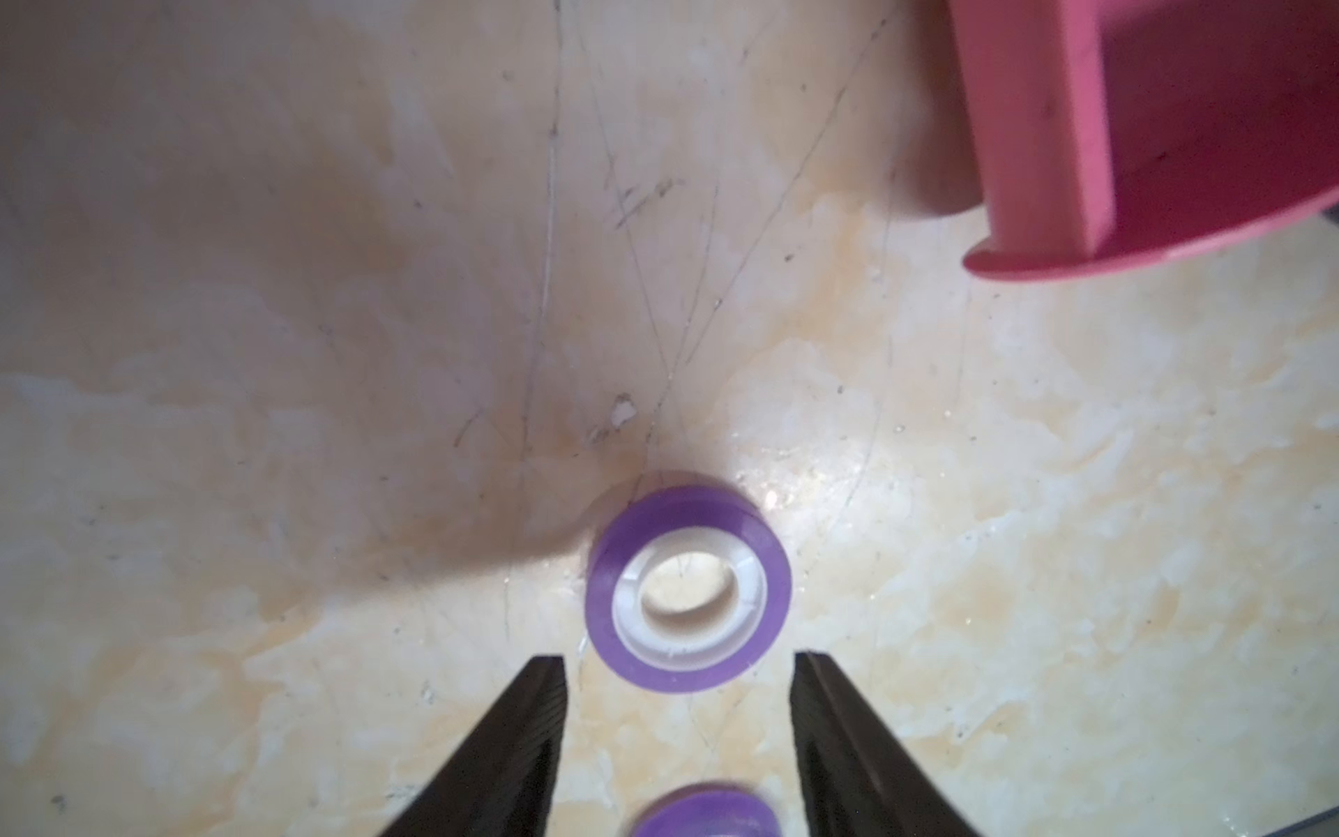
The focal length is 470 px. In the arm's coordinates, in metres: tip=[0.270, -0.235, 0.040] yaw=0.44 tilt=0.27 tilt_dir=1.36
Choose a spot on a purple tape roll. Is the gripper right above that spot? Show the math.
Purple tape roll: at (690, 518)
Spot straight below the gripper: (656, 586)
Offset right in the picture ≈ 0.008 m
Offset up in the picture ≈ 0.020 m
Picture right, in the arm's axes = (cos(yaw), sin(yaw)) = (cos(0.44), sin(0.44)) = (0.905, 0.426)
Picture up, in the arm's axes = (-sin(yaw), cos(yaw)) = (-0.426, 0.905)
Move = offset right × picture right + offset up × picture up = 0.008 × (0.905, 0.426) + 0.020 × (-0.426, 0.905) = (-0.001, 0.022) m
Goal = tip + move = (0.270, -0.235) + (-0.001, 0.022) = (0.269, -0.213) m
Length of the move = √((-0.001)² + 0.022²) = 0.022 m
Lined up (within 0.02 m)? 0.022 ≥ 0.02, so no
